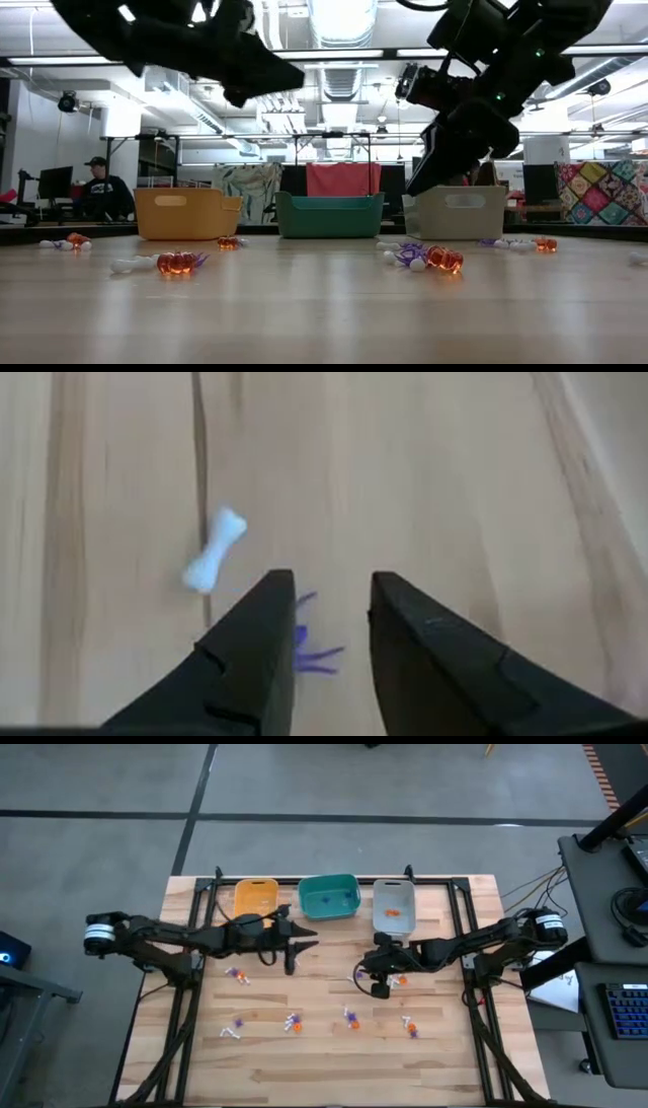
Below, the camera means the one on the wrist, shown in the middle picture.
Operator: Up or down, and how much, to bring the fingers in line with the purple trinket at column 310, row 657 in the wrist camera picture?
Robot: Target offset 4.2 cm down.
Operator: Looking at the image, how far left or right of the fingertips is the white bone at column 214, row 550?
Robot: Just about 3.1 cm to the left.
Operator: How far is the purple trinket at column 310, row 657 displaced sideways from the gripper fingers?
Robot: From here, 0.4 cm to the left.
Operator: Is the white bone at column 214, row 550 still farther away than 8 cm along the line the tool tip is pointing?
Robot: nope
